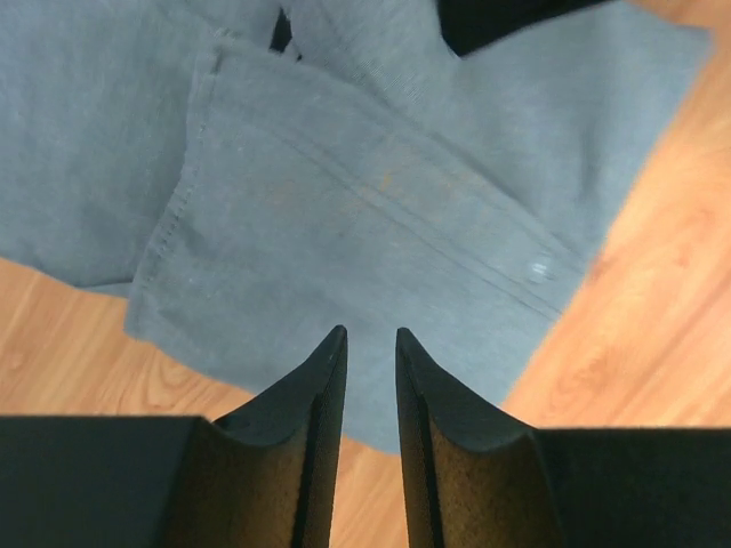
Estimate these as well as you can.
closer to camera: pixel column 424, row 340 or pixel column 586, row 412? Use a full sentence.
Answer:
Looking at pixel column 424, row 340 and pixel column 586, row 412, what sits nearer the lens is pixel column 424, row 340.
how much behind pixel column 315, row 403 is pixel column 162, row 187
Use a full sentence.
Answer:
With pixel column 315, row 403 set to zero depth, pixel column 162, row 187 sits at 126 millimetres.
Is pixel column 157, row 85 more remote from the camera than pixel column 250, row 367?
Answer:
no
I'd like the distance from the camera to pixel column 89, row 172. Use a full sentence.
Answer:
Pixel column 89, row 172 has a depth from the camera of 206 millimetres.
